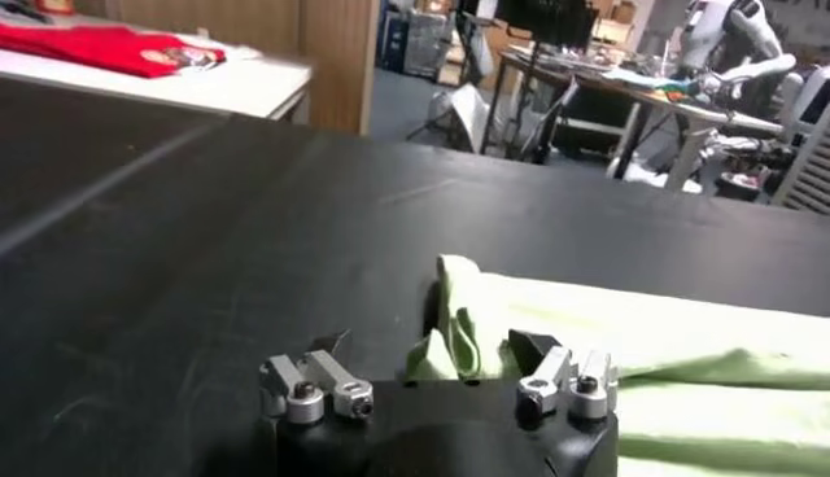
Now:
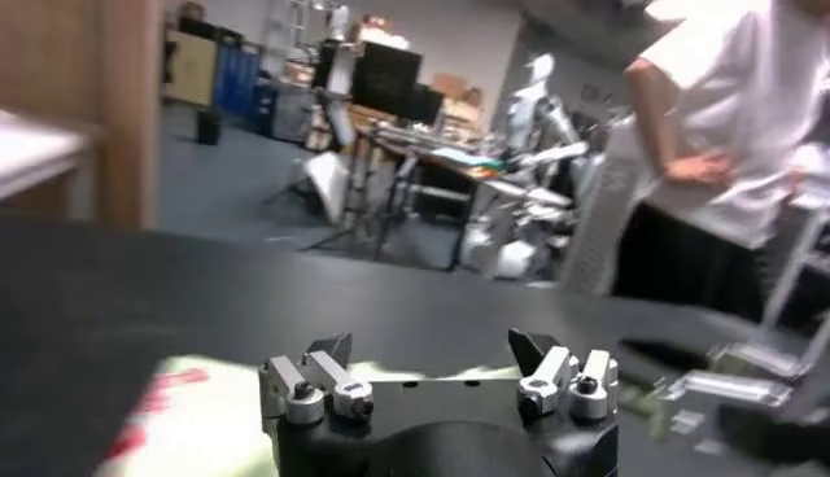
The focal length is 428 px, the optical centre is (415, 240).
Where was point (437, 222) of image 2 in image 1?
[583, 157]
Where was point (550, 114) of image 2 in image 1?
[749, 20]
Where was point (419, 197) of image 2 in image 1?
[562, 131]
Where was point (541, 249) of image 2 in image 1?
[709, 187]
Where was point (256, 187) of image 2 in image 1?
[398, 123]
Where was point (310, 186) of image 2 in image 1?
[454, 120]
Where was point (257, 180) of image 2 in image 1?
[398, 116]
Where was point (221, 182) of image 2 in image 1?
hidden
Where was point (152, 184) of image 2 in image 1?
[367, 111]
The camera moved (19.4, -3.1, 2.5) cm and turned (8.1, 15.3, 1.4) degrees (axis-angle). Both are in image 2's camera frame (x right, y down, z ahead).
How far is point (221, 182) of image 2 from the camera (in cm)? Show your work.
Match in image 1: hidden, so can't triangulate
Depth ≈ 351.0 cm
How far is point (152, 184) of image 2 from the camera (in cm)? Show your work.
Match in image 1: (367, 111)
Lens distortion: small
Corrected for the turn = (367, 111) rotated by (-8.1, -15.3, -1.4) degrees = (246, 171)
Disparity in x = 246 - 152 = 94 px
Pixels from centre = 246 - 415 = -169 px
Depth = (focal length · move right - pixels from centre · move ahead) / disparity = (428 · 19.4 - (-169) · 2.5) / 94 = (8303.2 - (-422.5)) / 94 = 8725.7 / 94 = 92.8 cm
